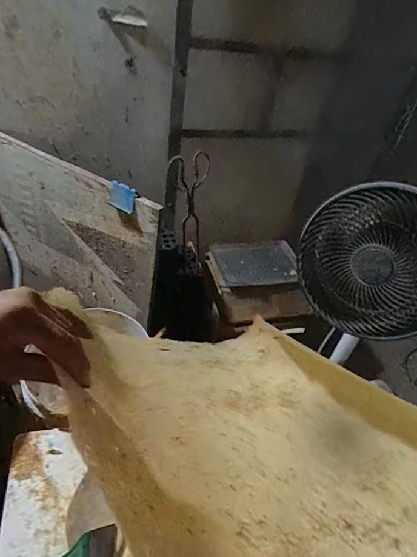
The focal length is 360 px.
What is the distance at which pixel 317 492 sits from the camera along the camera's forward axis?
41.3 centimetres

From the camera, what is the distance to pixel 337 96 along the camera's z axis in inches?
50.55

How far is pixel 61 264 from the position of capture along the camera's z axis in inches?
43.56

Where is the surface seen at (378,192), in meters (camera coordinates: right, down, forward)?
(0.295, -0.150, 0.617)

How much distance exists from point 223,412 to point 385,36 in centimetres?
129.0

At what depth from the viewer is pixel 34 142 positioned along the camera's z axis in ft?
3.287

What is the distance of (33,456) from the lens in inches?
24.44

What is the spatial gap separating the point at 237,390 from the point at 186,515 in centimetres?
27.5

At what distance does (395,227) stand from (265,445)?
0.419 m

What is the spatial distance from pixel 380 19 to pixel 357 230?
917 millimetres

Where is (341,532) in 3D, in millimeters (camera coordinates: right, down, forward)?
(138, 263, 369)

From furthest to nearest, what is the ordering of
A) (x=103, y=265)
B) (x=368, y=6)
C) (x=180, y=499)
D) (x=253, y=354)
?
(x=368, y=6)
(x=103, y=265)
(x=253, y=354)
(x=180, y=499)

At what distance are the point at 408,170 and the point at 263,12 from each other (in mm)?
1002

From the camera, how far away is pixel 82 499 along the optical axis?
58.4cm

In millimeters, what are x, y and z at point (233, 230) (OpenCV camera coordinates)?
(116, -225, 1682)

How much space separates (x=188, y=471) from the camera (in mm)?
408

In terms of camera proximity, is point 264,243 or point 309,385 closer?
point 309,385

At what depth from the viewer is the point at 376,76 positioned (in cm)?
124.9

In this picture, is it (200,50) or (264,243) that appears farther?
(264,243)

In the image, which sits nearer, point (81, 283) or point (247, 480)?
point (247, 480)

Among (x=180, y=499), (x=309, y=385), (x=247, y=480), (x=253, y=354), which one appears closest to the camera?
(x=180, y=499)

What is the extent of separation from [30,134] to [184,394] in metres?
0.844

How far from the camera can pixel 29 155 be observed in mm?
954
